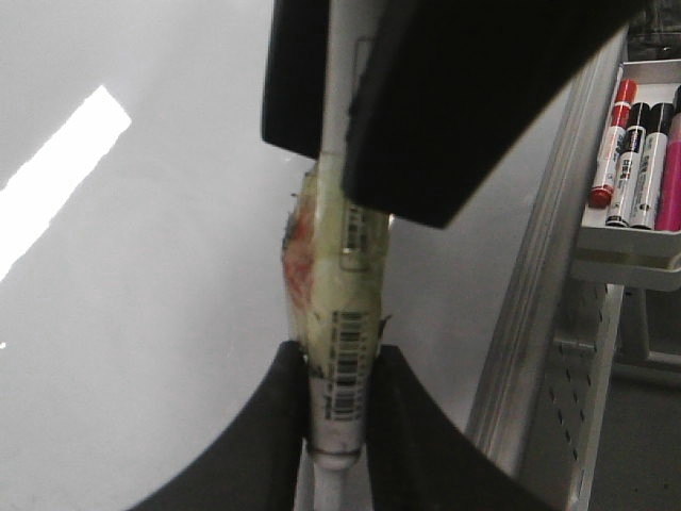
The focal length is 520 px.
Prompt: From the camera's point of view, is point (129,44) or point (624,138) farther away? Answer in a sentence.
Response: Seen from the camera, of point (624,138) and point (129,44) the further one is point (624,138).

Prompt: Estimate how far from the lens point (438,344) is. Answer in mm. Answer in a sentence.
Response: In camera coordinates, point (438,344) has a depth of 178 mm.

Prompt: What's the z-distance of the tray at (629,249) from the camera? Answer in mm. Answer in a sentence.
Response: The camera sees the tray at (629,249) at a depth of 403 mm.

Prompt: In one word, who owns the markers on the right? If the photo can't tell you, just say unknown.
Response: Unknown

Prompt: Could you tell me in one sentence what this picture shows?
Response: A close-up view shows dark gripper fingers around a pale, blurry object with black markings and a reddish patch, in front of a glossy whitish-grey surface with a bright reflection, while several markers sit in a holder at the right.

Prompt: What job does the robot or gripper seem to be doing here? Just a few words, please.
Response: Handling a whiteboard marker or eraser

